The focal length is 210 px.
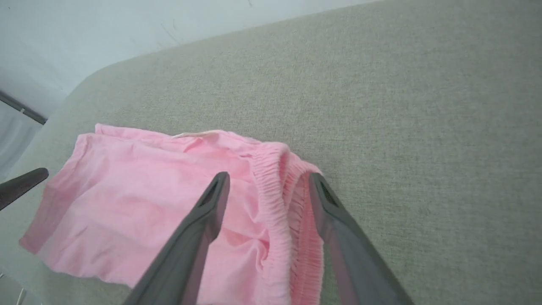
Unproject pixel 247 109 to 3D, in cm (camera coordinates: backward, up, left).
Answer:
(-23.1, 4.8, 2.6)

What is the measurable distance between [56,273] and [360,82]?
371 mm

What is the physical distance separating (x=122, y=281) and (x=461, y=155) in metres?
0.278

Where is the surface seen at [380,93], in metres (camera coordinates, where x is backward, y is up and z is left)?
(-0.191, 0.055, -0.101)

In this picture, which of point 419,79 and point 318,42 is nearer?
point 419,79

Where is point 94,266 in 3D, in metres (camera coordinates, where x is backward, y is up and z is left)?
(-0.181, -0.102, 0.158)

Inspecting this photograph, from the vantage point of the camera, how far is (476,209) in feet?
0.415

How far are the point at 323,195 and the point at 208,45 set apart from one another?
378 mm

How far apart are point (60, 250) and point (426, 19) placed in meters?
0.476

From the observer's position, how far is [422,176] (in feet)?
0.476

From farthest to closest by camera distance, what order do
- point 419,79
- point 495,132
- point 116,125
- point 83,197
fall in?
point 116,125, point 83,197, point 419,79, point 495,132

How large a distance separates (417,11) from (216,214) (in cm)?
33.2

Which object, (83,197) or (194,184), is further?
(83,197)

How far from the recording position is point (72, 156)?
280 mm

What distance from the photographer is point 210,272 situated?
0.458ft

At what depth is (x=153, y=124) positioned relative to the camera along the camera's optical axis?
273 mm

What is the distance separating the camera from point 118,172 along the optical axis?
0.231m

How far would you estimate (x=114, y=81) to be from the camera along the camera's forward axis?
1.376 feet

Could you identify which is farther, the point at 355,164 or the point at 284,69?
the point at 284,69

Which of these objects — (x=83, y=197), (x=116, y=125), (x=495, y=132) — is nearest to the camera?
(x=495, y=132)

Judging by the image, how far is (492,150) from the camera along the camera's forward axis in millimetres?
139

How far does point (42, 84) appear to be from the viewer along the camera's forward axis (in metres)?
0.987

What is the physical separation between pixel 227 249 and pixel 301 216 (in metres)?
0.056
